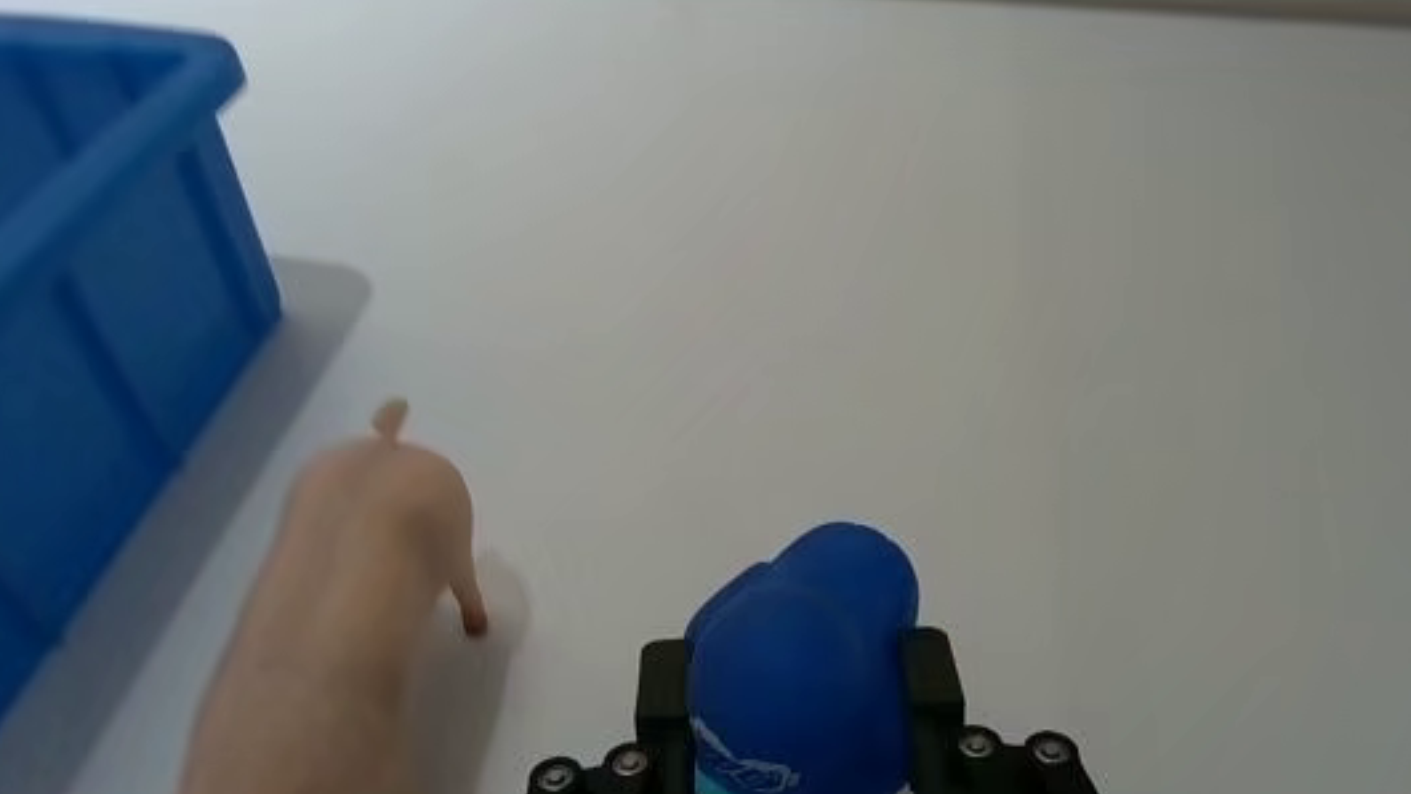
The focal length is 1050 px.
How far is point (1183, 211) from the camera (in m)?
0.32
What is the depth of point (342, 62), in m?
0.38
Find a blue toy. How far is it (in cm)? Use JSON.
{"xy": [802, 614], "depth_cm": 16.1}
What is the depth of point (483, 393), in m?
0.26
